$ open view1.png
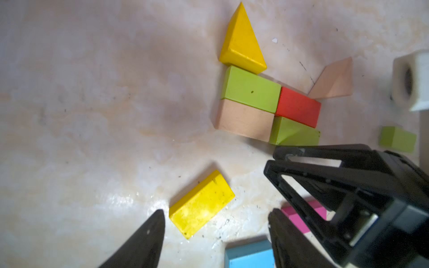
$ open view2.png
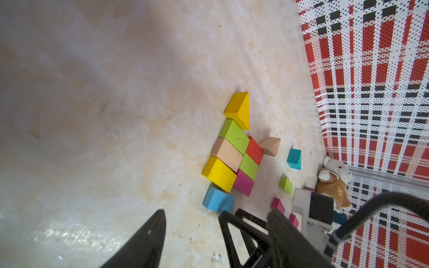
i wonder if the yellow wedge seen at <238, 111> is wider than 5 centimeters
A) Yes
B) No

B)

